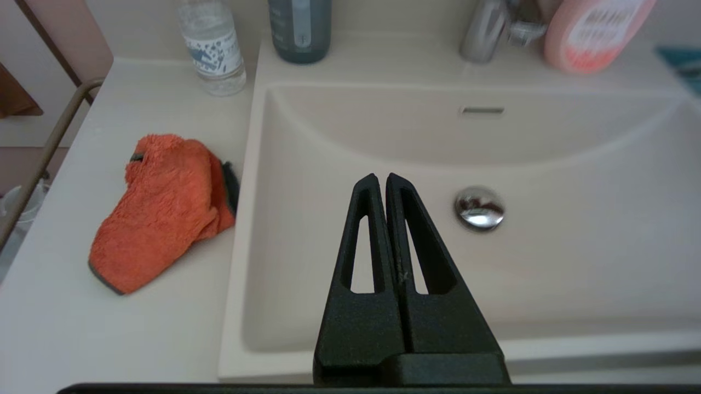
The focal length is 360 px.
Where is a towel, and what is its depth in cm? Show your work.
Location: (164, 211)
Edges: (137, 290), (203, 144)
Apparent size = √((203 − 137)² + (290 − 144)²) = 160 px
Actual size ≈ 16.1 cm
Depth = focal length × actual size / apparent size = 360 × 16.1 / 160 = 36.2 cm
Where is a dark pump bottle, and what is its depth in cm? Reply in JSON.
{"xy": [299, 29], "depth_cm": 42.2}
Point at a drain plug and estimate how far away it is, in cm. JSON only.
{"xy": [479, 206], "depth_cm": 50.0}
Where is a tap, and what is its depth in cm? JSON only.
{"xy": [484, 29], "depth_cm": 46.6}
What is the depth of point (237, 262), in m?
0.308
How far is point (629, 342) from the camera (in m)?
0.288
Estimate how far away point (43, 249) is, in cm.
35.9
